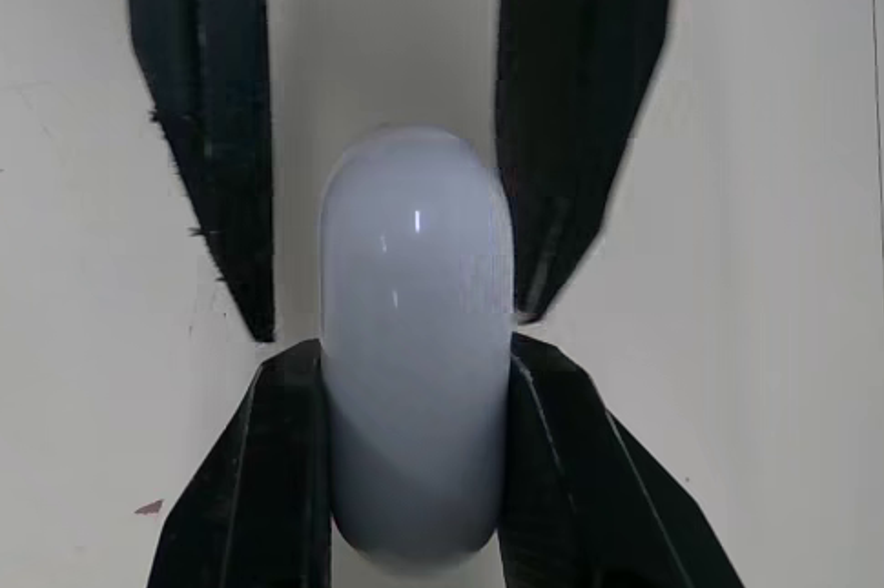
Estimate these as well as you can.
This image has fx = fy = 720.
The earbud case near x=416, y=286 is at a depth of 0.07m.
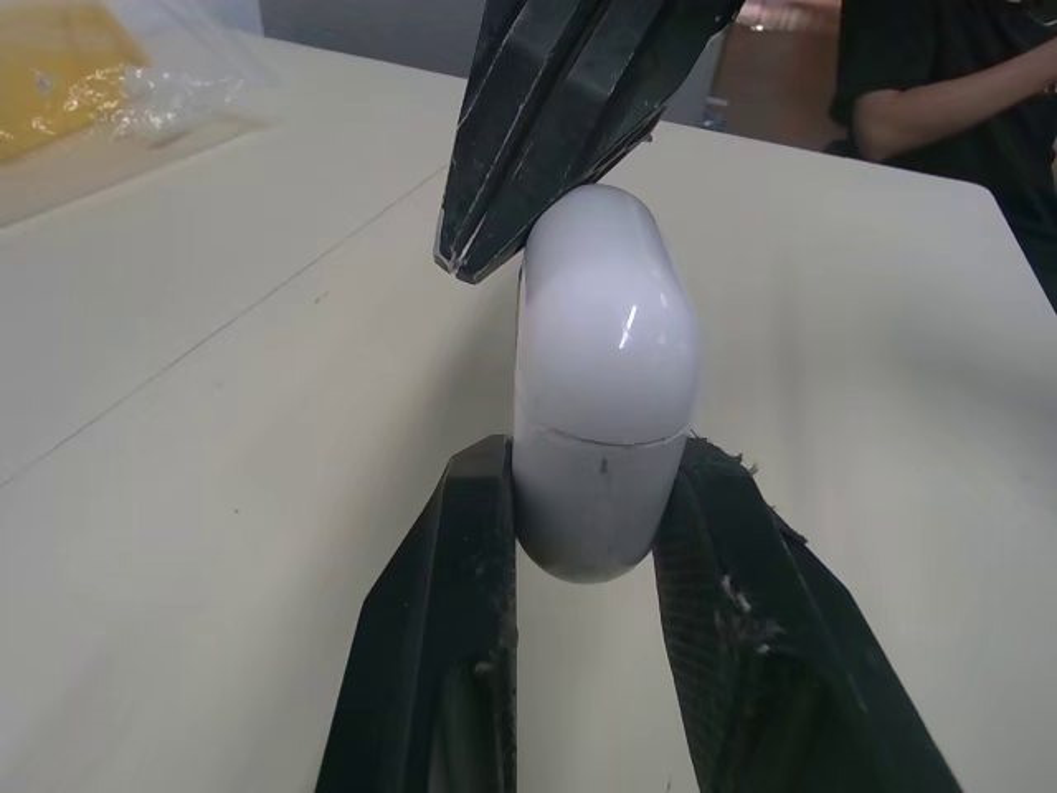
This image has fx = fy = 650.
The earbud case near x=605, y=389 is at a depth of 0.07m.
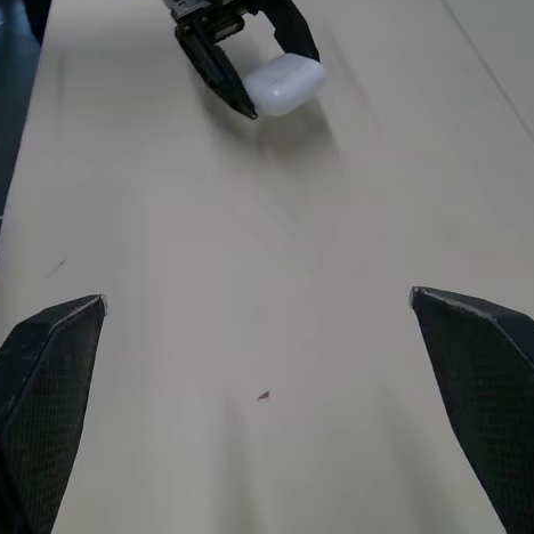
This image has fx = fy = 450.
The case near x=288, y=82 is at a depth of 0.28m.
